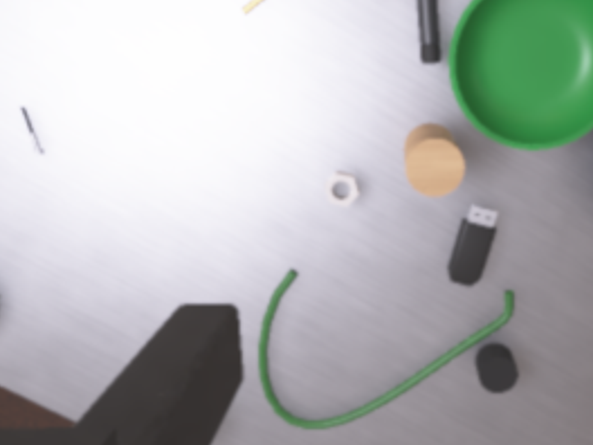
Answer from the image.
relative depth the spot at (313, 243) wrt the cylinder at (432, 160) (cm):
7.0
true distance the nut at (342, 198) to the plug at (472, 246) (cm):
7.4
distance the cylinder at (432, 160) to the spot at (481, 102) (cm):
5.3
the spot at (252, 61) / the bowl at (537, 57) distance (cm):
14.4
